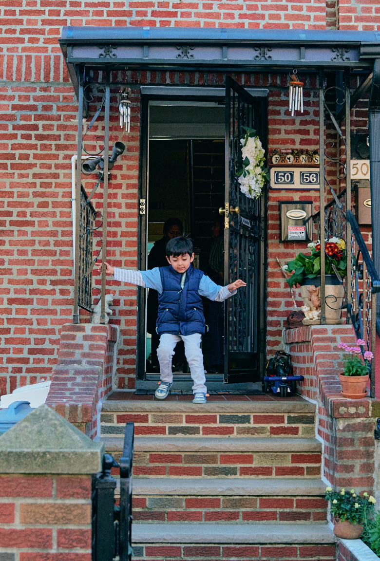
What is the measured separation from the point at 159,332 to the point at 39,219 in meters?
1.68

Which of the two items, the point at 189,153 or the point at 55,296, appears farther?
the point at 189,153

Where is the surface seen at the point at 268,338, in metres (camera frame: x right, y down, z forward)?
(0.77, 0.57, 5.62)

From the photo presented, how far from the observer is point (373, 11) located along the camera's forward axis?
18.6ft

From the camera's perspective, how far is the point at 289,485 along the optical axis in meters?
3.97

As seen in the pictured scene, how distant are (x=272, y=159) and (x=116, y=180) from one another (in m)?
1.56

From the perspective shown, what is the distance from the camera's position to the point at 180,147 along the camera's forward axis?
29.6ft

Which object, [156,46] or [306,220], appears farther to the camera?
[306,220]

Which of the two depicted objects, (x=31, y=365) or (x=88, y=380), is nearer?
(x=88, y=380)

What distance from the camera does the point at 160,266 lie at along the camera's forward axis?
6828 millimetres

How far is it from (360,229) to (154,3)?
3015 millimetres

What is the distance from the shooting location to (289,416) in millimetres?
4410

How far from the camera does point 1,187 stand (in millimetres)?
5488

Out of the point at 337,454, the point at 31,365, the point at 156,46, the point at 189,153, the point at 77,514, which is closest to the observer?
the point at 77,514

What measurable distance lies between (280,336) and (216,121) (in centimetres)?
303

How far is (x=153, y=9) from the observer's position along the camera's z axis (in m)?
5.64

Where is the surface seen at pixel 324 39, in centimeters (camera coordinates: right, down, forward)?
(107, -191, 454)

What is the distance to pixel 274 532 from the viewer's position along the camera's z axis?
3.73m

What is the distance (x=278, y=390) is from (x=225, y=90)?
294 cm

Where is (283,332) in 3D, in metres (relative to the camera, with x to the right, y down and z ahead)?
(0.91, 0.51, 5.57)

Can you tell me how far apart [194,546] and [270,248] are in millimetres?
2939

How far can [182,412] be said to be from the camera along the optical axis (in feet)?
14.3

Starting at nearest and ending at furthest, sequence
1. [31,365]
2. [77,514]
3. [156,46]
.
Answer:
1. [77,514]
2. [156,46]
3. [31,365]
